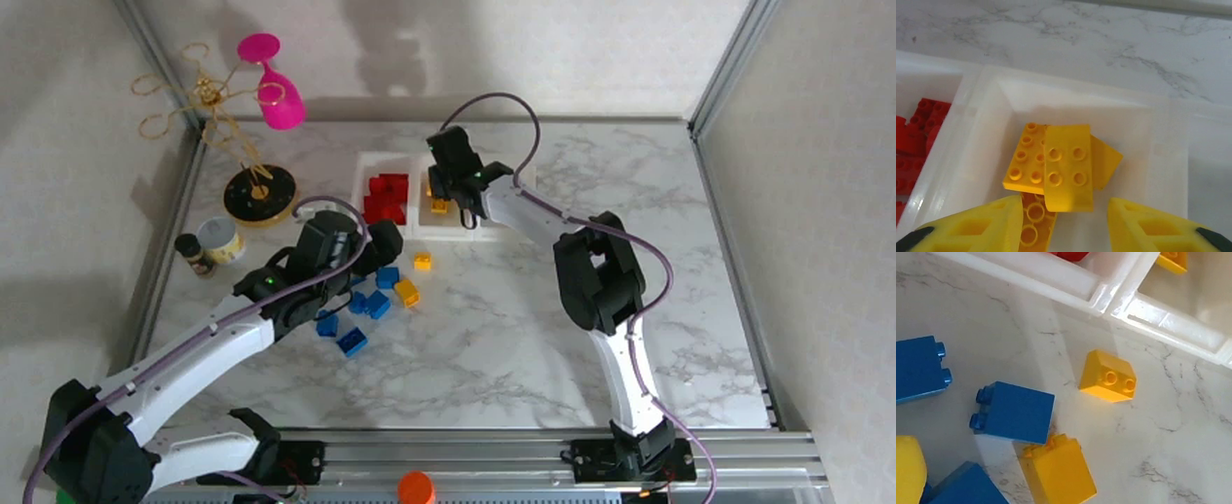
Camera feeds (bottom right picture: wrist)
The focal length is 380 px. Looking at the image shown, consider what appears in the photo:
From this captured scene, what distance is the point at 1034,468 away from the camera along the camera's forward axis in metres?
0.24

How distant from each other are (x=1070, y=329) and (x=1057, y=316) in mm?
14

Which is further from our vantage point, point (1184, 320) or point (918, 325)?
point (1184, 320)

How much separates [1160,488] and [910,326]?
0.22m

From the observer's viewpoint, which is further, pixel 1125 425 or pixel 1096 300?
pixel 1125 425

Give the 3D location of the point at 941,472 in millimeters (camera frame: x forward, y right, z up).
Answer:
(247, -73, -56)

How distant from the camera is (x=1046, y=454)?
242mm

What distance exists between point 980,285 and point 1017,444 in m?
0.11

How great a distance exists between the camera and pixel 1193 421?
0.33 m

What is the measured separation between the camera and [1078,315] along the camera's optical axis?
0.30 m

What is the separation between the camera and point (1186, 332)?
0.950ft

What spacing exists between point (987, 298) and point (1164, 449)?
0.601 feet

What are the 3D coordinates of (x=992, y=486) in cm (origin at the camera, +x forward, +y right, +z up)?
(22.7, -3.9, -6.0)

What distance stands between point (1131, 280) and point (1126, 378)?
0.07 metres

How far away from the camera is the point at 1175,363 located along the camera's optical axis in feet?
1.08

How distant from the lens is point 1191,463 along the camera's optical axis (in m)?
0.32

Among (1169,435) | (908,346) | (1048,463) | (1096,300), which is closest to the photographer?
(908,346)

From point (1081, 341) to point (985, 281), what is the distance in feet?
0.28

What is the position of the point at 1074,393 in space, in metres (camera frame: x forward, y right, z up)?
(0.289, 0.009, -0.011)

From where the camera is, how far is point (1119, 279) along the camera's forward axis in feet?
0.83

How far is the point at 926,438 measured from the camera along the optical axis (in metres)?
0.25

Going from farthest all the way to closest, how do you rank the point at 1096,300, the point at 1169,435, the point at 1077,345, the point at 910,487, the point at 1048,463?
the point at 1169,435, the point at 1077,345, the point at 1096,300, the point at 1048,463, the point at 910,487
